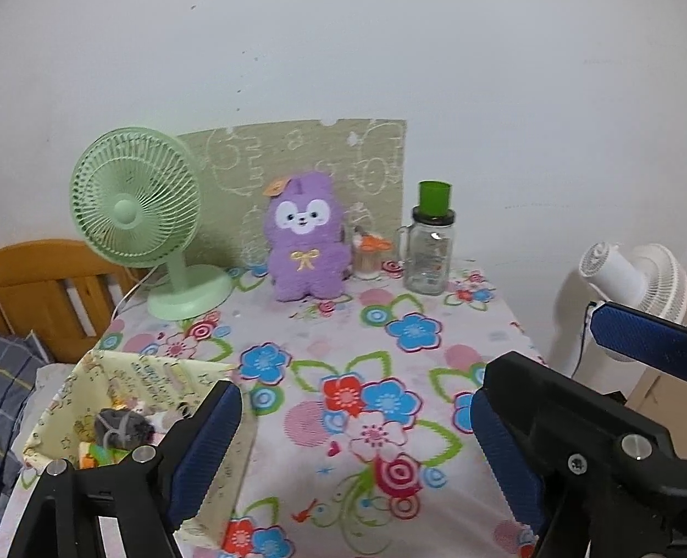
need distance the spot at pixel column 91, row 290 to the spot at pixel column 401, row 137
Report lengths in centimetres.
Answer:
About 78.2 centimetres, straight-line.
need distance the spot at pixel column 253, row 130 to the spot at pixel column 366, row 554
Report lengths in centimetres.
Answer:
About 63.7 centimetres, straight-line.
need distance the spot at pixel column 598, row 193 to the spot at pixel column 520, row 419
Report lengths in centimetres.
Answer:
About 82.7 centimetres, straight-line.
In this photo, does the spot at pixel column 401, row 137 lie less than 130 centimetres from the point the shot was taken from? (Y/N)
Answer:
Y
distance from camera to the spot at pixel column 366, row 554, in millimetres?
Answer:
I'd estimate 215 millimetres.
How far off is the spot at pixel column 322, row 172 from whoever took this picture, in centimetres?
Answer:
Roughly 60.4 centimetres.
